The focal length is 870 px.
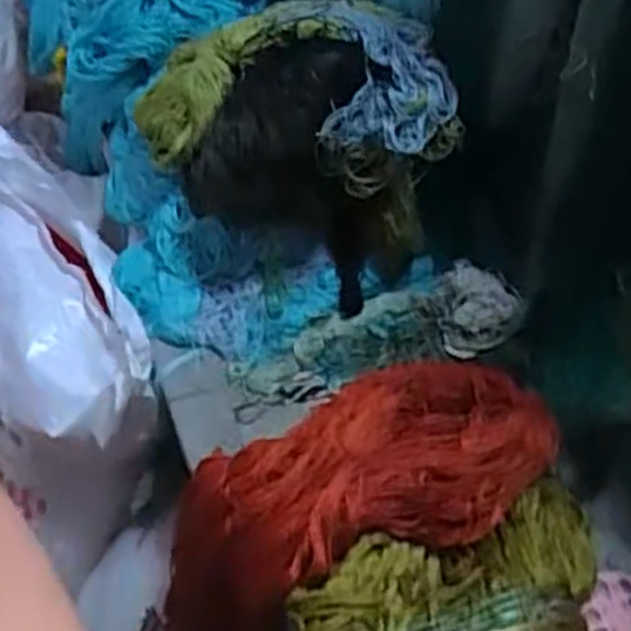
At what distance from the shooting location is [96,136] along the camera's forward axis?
1.04 metres

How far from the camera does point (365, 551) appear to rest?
69.9 centimetres

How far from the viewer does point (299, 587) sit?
27.55 inches

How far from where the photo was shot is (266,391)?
82.9cm

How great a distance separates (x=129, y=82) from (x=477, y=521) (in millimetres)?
588

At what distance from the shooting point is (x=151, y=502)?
0.98 m

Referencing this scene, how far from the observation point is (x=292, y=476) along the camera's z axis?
74.1 cm

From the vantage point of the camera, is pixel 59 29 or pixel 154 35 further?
pixel 59 29

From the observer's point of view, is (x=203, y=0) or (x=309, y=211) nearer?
(x=309, y=211)

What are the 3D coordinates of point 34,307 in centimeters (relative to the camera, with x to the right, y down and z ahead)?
(-29.8, -1.0, 92.7)

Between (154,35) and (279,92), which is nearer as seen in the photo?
(279,92)

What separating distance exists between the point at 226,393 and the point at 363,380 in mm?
128

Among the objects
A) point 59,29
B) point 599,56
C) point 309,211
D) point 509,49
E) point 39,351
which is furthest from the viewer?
point 59,29

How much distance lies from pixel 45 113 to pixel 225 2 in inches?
19.76

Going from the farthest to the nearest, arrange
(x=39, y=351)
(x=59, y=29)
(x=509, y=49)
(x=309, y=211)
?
1. (x=59, y=29)
2. (x=39, y=351)
3. (x=309, y=211)
4. (x=509, y=49)

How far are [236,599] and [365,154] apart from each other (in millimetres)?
408

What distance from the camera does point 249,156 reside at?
2.599ft

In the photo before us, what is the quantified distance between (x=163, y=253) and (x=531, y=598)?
1.496ft

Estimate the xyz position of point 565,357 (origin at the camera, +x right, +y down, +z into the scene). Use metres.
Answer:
(0.238, 0.037, 0.849)

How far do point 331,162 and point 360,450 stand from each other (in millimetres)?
248

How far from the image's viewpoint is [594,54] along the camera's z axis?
642mm

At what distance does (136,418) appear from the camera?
2.870ft

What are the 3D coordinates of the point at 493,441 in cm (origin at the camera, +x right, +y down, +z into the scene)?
(14.5, 10.0, 74.2)
